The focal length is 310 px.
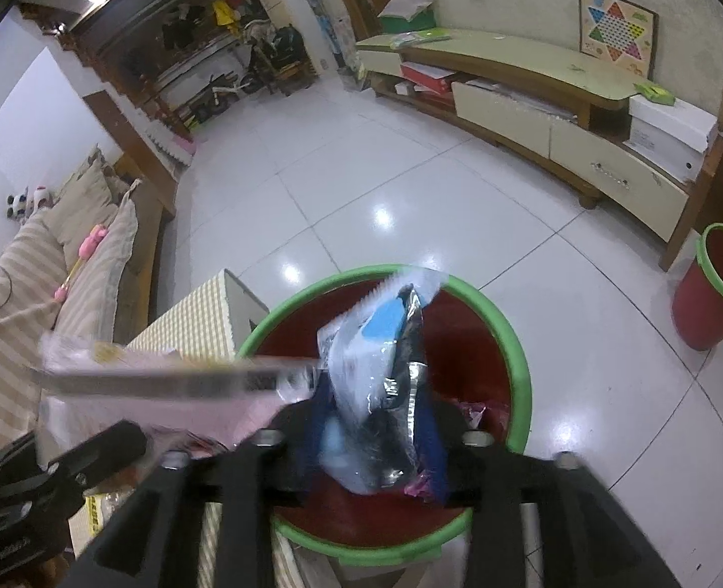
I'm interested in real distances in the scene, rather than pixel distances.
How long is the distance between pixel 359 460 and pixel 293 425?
1.15 inches

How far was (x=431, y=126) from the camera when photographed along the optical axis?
4.178 ft

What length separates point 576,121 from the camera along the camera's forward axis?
622 millimetres

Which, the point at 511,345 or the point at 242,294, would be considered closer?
the point at 511,345

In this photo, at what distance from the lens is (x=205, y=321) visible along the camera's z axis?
358mm

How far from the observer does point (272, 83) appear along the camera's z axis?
263.3cm

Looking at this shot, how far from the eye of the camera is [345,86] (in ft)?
6.468

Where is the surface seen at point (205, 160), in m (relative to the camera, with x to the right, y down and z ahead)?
(-1.317, -1.135, 2.203)

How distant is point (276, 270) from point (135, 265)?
65.5cm

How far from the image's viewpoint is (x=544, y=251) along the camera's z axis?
2.434 feet

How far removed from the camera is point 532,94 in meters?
0.735

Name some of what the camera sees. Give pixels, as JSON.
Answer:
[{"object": "carton", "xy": [166, 377]}]

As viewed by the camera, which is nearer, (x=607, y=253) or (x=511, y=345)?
(x=511, y=345)

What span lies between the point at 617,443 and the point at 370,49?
1.917 m

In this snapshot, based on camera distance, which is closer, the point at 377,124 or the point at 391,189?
the point at 391,189

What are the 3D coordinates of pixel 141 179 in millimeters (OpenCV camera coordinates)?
(-1324, -695, 1420)

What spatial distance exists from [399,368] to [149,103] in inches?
145.17

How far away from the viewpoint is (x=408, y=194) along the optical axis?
1044mm
